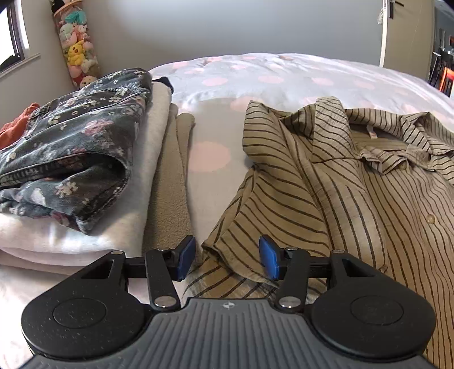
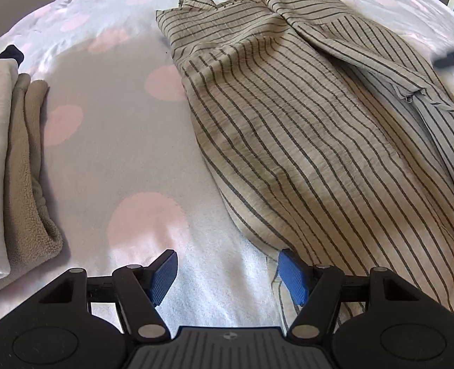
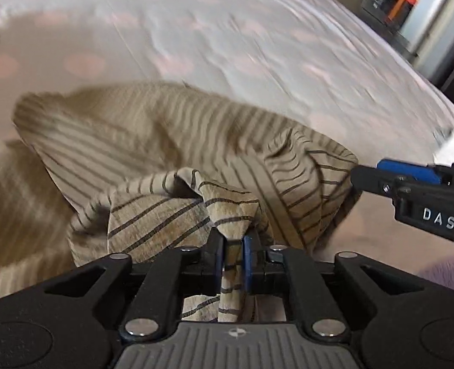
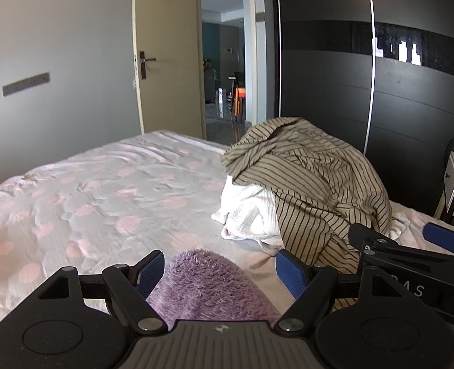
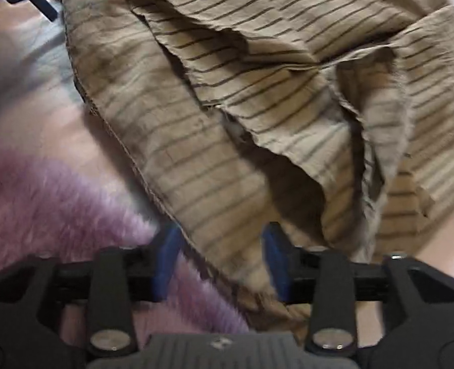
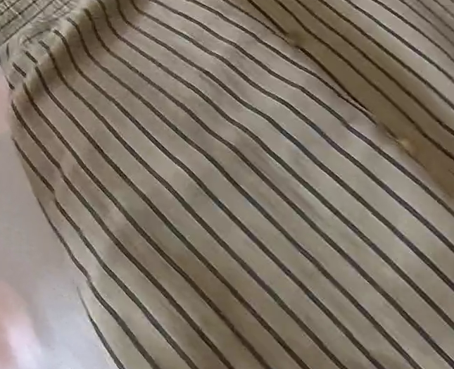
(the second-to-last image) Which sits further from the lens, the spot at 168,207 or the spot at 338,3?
The spot at 338,3.

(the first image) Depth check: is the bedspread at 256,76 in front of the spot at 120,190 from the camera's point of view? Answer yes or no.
No.

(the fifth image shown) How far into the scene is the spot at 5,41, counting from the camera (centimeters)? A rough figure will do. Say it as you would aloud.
Twenty-three centimetres.

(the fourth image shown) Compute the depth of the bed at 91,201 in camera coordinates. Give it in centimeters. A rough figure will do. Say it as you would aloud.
Sixty-eight centimetres.

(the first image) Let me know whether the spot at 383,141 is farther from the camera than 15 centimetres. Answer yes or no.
Yes.

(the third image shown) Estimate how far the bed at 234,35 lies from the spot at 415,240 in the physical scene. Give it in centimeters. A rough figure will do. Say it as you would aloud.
Fifty-two centimetres.

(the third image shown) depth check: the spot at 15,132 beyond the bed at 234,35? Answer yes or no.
No.

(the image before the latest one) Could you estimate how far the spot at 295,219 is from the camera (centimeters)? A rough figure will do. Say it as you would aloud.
Twenty-three centimetres.

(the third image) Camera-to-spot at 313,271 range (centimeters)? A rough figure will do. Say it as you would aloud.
Nine centimetres.

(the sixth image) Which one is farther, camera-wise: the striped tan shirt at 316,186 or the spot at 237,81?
The spot at 237,81.

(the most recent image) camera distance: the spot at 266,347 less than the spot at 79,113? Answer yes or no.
Yes.

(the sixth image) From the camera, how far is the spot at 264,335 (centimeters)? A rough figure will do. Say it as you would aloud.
Twenty centimetres.

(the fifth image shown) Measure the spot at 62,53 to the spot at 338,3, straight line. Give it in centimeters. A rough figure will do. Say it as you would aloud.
Twenty-four centimetres.

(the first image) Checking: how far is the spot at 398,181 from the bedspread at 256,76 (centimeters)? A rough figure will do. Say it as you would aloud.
Forty-six centimetres.

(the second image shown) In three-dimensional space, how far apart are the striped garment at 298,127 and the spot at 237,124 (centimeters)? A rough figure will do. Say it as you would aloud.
Five centimetres.

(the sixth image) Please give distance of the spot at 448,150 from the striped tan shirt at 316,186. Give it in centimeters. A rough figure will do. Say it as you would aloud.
Seven centimetres.

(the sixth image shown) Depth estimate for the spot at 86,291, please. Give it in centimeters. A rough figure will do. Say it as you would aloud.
Twenty-three centimetres.

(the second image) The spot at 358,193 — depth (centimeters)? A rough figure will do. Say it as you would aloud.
Nineteen centimetres.

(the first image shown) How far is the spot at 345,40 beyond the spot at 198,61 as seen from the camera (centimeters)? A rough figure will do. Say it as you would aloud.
Forty-two centimetres.

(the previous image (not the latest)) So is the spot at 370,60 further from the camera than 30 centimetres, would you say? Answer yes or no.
No.

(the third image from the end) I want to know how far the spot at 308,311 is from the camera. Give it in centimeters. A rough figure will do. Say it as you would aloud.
Six centimetres.

